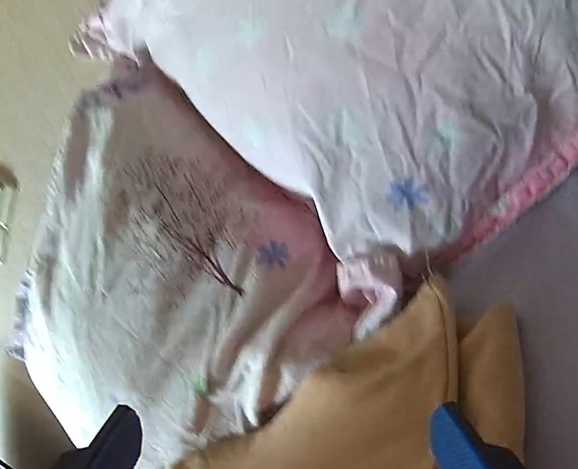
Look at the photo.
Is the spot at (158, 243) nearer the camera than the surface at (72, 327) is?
yes

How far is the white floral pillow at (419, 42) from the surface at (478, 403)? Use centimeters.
~17.9 centimetres

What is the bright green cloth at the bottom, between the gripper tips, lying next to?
The cloth is tan, not green; it's next to floral fabric.

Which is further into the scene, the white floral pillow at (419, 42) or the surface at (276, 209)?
the surface at (276, 209)

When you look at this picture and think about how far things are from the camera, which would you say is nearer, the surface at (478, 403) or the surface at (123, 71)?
the surface at (478, 403)

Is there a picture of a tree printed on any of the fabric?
Yes, a bare-branched tree is printed on the fabric.

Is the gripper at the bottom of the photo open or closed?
The gripper is open, with its two tips spread apart.

